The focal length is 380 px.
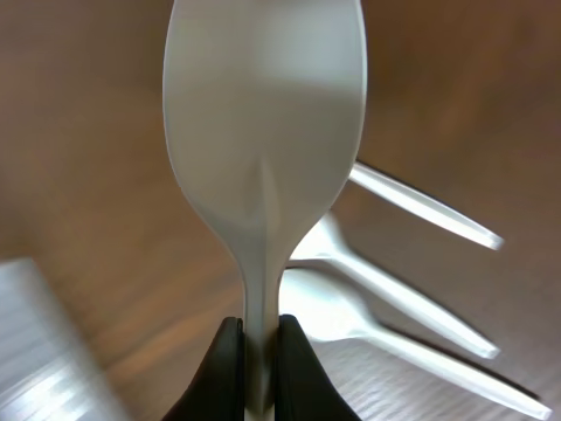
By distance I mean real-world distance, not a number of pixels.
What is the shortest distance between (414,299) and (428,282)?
13 mm

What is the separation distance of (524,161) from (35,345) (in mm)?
346

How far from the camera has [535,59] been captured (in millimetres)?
203

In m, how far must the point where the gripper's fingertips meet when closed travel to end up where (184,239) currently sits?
0.162

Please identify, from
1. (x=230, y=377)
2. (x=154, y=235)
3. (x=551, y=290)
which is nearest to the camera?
(x=230, y=377)

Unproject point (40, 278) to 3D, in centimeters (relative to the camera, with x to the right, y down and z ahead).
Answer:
(-17.9, 5.1, 26.9)

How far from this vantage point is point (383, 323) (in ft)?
0.749

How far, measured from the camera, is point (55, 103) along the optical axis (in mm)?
255

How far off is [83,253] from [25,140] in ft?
0.306

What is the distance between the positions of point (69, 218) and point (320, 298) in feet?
0.603

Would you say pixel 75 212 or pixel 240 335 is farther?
pixel 75 212

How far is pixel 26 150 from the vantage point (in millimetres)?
262

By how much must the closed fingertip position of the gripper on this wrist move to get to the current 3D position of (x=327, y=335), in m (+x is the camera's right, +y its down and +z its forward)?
(0.036, 0.042, 0.140)

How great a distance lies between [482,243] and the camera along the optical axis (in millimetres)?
215

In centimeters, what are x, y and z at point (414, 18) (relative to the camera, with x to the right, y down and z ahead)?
(7.3, -10.5, 21.1)

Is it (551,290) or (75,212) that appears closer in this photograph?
(551,290)

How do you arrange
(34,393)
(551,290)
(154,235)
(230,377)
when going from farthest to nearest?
(34,393)
(154,235)
(551,290)
(230,377)

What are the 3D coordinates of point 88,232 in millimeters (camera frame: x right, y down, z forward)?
(-136, 15, 259)

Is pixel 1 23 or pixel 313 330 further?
pixel 1 23

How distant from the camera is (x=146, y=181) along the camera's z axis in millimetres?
247

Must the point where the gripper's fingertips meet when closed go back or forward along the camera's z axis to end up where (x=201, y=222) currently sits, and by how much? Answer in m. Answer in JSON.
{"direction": "forward", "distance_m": 0.145}

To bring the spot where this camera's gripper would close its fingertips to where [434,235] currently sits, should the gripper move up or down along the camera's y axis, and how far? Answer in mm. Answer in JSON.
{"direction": "up", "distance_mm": 20}

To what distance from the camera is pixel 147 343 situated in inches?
10.14

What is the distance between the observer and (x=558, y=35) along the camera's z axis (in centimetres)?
20.1

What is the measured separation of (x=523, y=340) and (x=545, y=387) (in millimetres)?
28

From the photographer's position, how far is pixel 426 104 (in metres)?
0.214

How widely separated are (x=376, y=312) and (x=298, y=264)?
2.11 inches
